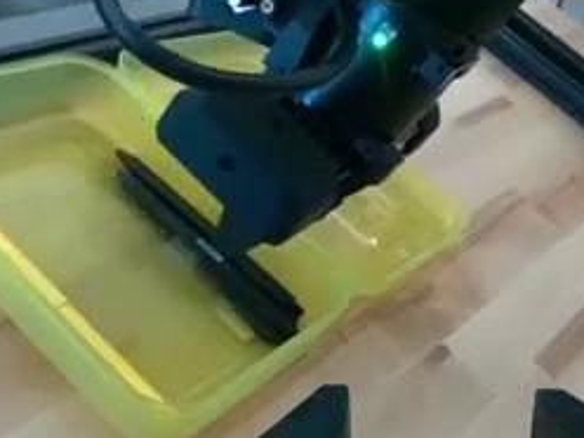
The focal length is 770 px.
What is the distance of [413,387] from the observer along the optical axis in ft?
1.327

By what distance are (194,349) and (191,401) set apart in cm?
3.1

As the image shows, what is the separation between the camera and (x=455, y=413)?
0.400m

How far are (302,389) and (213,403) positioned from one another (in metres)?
0.058

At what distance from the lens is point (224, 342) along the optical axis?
386mm

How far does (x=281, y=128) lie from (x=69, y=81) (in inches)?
8.45

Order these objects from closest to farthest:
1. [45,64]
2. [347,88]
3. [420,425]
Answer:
1. [347,88]
2. [420,425]
3. [45,64]

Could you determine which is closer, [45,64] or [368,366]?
[368,366]

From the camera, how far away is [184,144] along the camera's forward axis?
0.290 m

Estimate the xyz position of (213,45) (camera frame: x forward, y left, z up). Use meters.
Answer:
(0.550, 0.053, 0.119)

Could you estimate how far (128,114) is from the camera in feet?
1.547

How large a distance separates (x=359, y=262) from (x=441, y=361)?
7.9 cm

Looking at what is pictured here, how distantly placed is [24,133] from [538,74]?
45.4cm

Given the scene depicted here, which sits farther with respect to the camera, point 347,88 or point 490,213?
point 490,213

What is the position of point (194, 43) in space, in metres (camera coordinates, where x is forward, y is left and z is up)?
(0.541, 0.064, 0.118)

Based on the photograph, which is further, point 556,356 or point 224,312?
point 556,356

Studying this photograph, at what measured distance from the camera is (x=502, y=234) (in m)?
0.523

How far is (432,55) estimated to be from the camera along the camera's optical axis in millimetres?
293

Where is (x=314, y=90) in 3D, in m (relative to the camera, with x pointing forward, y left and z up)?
(0.313, -0.010, 0.051)

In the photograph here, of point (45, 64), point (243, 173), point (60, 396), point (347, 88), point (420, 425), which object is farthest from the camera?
point (45, 64)

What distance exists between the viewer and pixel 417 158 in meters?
0.553

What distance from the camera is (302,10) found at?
1.008 ft

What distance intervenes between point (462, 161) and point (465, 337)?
0.174m
